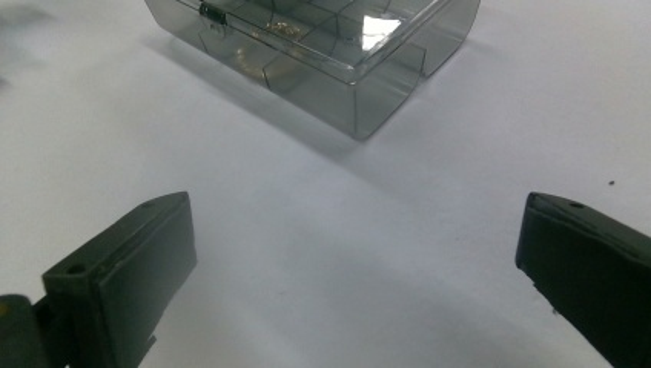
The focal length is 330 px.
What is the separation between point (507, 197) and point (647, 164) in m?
0.067

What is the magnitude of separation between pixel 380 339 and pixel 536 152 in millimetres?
117

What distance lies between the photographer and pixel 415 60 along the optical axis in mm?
168

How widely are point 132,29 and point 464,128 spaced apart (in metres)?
0.256

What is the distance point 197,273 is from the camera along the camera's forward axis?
0.469 feet

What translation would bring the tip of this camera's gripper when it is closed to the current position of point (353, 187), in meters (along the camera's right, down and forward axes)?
(0.005, -0.004, 0.048)

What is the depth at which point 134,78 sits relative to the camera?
0.224 meters

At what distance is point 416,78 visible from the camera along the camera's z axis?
0.185m

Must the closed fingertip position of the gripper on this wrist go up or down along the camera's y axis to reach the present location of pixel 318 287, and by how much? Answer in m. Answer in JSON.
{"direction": "down", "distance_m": 0.036}

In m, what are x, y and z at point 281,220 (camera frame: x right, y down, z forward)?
(-0.020, 0.017, 0.154)

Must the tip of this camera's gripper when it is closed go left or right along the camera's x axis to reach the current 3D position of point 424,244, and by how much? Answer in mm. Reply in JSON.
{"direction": "right", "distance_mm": 33}

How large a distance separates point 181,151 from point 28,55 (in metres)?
0.181

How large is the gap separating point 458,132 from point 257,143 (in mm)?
106

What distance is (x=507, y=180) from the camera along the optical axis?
0.154 metres

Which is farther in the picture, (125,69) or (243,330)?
(125,69)

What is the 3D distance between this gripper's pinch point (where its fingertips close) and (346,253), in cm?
3.8

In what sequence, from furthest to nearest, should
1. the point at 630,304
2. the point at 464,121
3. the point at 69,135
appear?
the point at 69,135, the point at 464,121, the point at 630,304

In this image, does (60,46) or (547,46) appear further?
(60,46)

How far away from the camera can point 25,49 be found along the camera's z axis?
25.8cm

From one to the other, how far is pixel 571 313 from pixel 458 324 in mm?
54

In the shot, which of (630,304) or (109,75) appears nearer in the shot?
(630,304)

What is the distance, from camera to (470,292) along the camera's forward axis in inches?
5.05

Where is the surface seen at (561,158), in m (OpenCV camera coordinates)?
(0.113, -0.012, 0.158)

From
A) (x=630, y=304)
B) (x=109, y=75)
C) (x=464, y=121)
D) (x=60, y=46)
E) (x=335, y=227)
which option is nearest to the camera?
(x=630, y=304)

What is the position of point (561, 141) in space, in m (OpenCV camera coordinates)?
(0.116, -0.021, 0.163)

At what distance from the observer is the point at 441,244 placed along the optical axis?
140 mm

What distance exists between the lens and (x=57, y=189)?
17.7 centimetres
